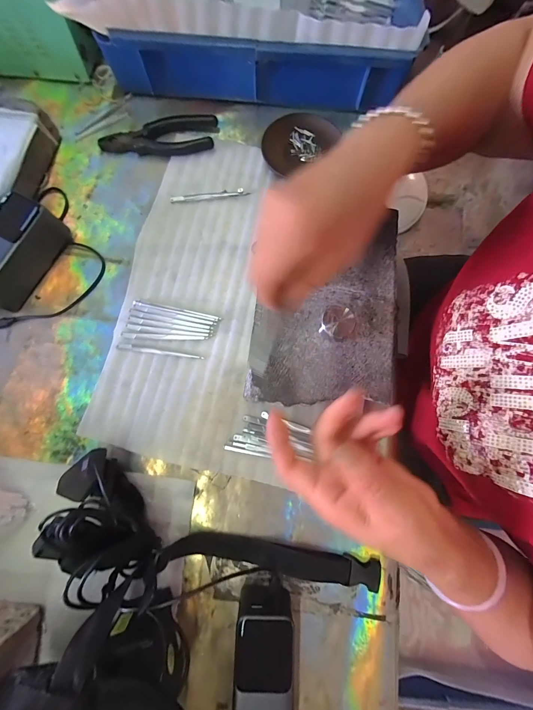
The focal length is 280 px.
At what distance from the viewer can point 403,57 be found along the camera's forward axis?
13.71 inches

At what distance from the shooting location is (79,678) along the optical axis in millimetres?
203

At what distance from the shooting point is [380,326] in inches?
12.09

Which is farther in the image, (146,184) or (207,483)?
(146,184)

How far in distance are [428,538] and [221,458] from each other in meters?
0.213

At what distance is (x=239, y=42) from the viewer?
35.1 cm

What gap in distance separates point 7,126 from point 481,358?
59.7cm

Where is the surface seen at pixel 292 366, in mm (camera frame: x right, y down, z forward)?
(27, 12, 295)

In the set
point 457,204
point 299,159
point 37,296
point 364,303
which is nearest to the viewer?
point 364,303

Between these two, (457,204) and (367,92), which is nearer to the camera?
(367,92)

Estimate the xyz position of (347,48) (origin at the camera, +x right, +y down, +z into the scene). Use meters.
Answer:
(0.099, -0.376, 0.348)

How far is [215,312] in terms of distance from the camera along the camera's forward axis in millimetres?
361

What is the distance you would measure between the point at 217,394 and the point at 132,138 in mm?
382

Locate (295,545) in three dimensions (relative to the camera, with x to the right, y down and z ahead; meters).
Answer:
(0.032, 0.212, 0.316)

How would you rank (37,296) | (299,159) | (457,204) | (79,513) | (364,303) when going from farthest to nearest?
(457,204), (299,159), (37,296), (364,303), (79,513)

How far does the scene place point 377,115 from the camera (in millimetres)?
201

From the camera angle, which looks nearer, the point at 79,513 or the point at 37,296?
the point at 79,513

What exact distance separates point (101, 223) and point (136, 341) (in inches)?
7.05

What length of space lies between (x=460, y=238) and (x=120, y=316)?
3.656 feet

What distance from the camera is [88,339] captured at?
0.358 m

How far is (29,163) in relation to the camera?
375mm

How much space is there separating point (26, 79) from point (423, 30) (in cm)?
55.6

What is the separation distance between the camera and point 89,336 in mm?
359
